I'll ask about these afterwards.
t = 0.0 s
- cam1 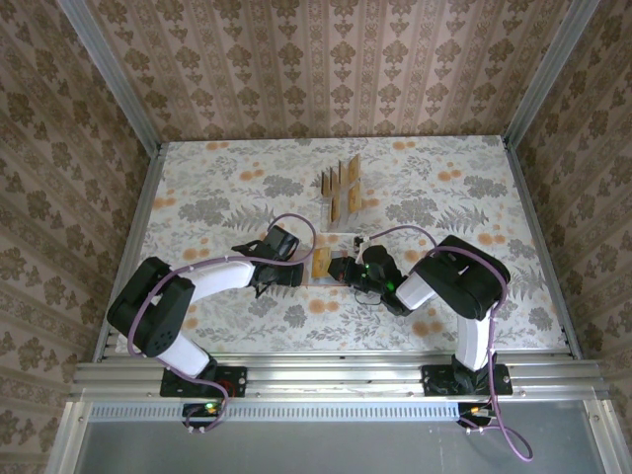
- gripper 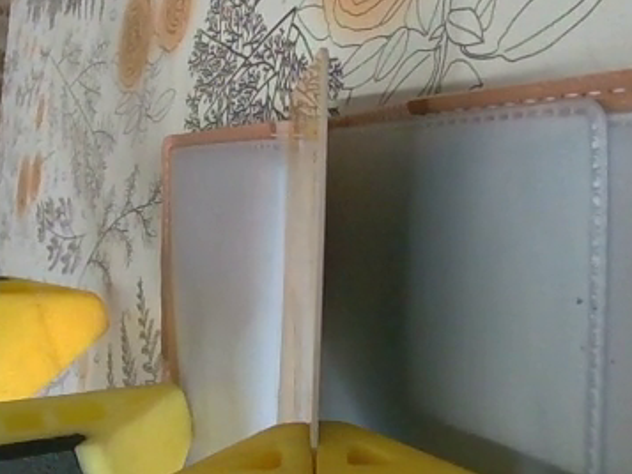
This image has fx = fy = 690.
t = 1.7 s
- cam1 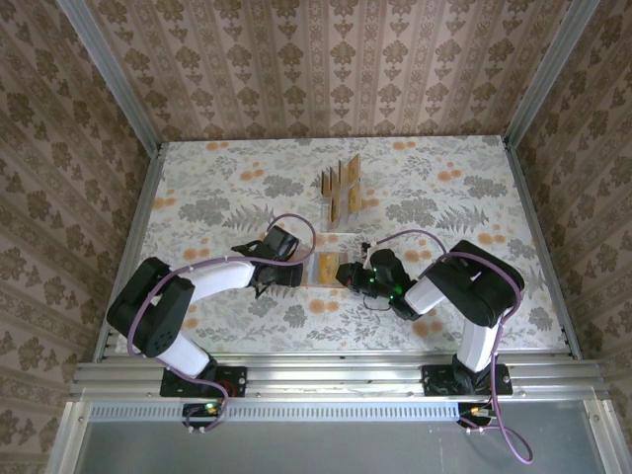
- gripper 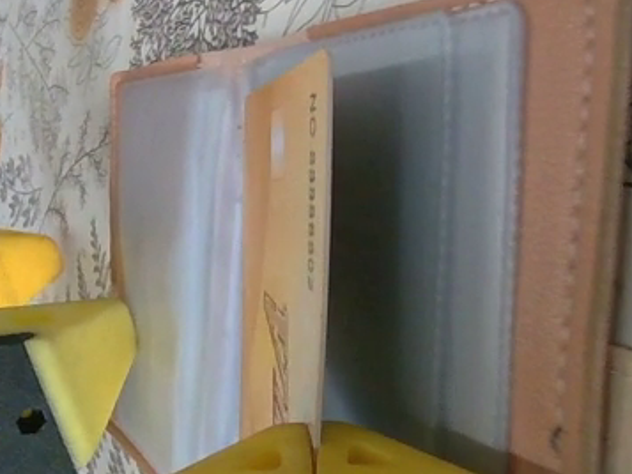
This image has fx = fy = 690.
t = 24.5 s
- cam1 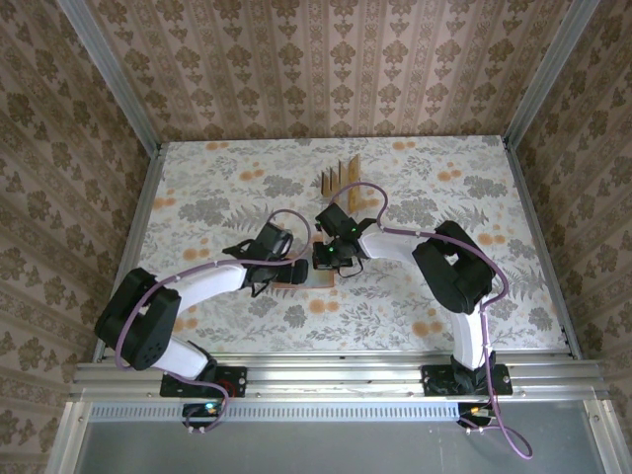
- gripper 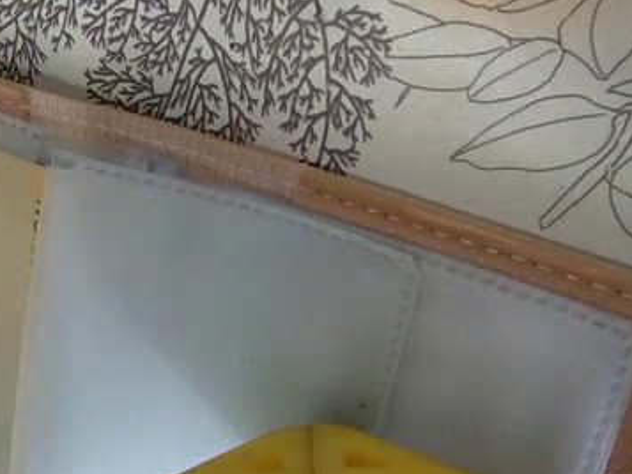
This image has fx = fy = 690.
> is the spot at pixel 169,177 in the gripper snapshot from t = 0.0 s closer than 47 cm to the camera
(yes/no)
yes
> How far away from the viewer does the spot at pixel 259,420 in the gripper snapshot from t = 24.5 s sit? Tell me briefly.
Roughly 10.0 cm.
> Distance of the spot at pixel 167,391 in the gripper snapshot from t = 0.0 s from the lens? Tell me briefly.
16.9 cm from the camera.
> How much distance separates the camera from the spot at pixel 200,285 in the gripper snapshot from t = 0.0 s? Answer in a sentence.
The spot at pixel 200,285 in the gripper snapshot from t = 0.0 s sits about 18.0 cm away.
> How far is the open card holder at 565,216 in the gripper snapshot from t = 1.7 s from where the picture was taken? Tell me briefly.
About 7.9 cm from the camera.
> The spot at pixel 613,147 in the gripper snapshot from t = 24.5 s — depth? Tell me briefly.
Looks like 7.4 cm.
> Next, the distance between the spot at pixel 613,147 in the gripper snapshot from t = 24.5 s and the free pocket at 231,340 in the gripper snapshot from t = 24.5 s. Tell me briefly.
About 5.6 cm.
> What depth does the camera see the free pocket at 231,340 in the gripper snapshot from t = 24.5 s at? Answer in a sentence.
I'd estimate 9.9 cm.
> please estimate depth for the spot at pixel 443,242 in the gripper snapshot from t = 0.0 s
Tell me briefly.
About 10.6 cm.
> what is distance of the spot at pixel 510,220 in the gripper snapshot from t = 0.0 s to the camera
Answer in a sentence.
It's roughly 9.6 cm from the lens.
